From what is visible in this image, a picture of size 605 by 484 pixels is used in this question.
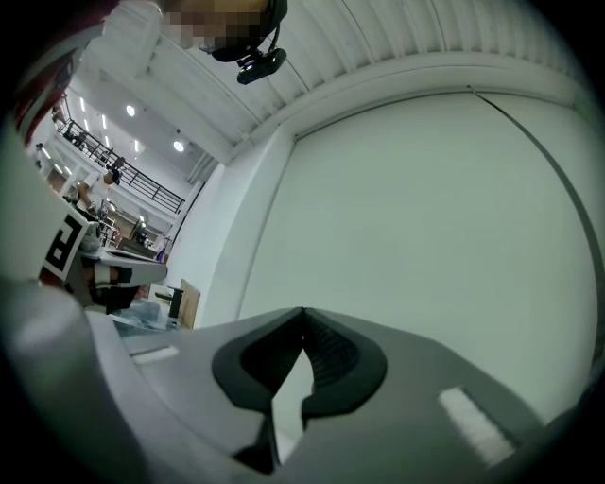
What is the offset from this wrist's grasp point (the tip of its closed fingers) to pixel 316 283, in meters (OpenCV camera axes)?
(0.048, 0.110, 0.423)

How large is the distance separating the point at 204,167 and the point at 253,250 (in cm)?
690.0

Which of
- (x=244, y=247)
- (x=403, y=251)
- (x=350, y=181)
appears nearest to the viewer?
(x=403, y=251)

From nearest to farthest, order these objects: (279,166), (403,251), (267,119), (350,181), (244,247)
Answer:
(403,251) < (350,181) < (244,247) < (279,166) < (267,119)

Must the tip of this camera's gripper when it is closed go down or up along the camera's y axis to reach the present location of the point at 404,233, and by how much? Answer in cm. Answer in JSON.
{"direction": "up", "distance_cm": 7.3}

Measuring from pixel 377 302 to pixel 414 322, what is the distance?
12.1 cm

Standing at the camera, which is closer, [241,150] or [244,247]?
[244,247]

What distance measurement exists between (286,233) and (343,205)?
1.041ft

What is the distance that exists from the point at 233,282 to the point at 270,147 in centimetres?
103.4

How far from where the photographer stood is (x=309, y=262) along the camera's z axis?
0.589 meters

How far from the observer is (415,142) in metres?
0.531

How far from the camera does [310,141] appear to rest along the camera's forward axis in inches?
44.02

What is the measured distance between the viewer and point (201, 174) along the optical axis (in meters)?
5.445

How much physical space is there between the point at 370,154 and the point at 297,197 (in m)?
0.475

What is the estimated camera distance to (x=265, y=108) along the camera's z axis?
1.371m

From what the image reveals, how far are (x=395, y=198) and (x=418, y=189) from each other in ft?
0.324

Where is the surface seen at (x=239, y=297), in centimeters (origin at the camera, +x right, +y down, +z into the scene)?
(-35.1, 30.7, 69.9)

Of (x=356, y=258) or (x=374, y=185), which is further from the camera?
(x=374, y=185)

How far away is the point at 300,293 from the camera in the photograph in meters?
0.548

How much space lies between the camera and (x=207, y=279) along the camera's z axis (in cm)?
63.0

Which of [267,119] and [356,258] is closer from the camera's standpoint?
[356,258]

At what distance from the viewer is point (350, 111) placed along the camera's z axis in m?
1.031

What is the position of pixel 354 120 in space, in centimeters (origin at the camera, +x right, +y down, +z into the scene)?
(39.2, -96.6, 92.8)

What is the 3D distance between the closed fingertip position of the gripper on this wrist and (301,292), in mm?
467

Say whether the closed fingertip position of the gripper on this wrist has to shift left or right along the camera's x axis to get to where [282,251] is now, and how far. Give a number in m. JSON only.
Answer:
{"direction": "left", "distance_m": 0.108}

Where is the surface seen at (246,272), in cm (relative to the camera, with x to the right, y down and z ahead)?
(-32.9, 18.2, 75.6)

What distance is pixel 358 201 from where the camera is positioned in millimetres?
580
